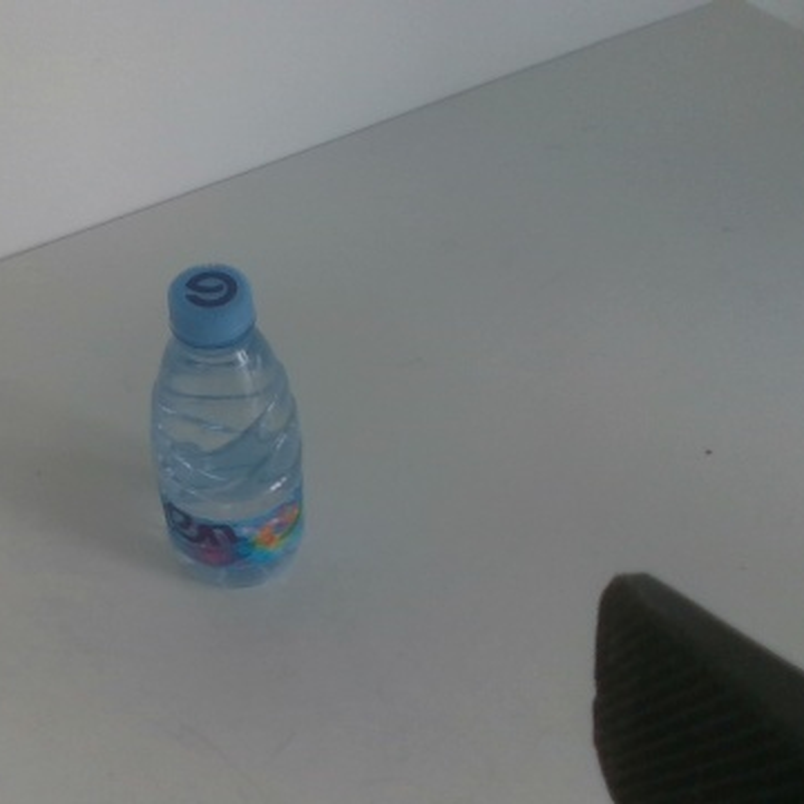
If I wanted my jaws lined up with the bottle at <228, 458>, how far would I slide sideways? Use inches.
left by 0.7

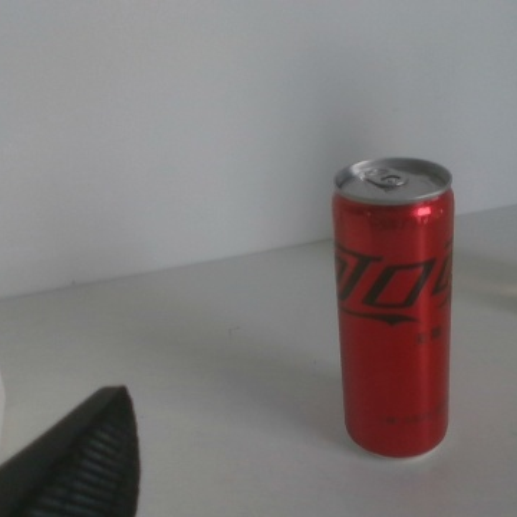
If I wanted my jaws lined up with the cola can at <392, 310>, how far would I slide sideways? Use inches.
right by 1.2

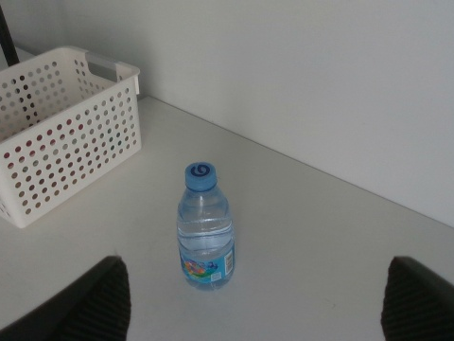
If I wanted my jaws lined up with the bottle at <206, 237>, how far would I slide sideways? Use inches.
left by 1.6

